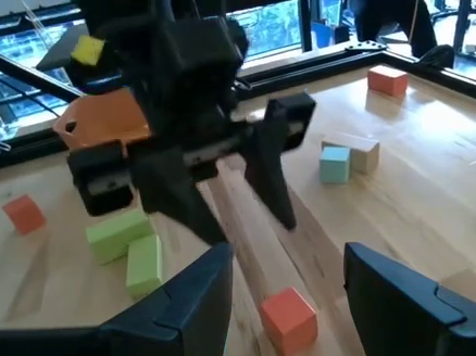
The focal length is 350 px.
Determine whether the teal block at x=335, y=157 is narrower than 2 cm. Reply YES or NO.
NO
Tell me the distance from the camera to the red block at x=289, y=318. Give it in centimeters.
approx. 23.7 cm
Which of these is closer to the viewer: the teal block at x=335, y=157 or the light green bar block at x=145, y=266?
the light green bar block
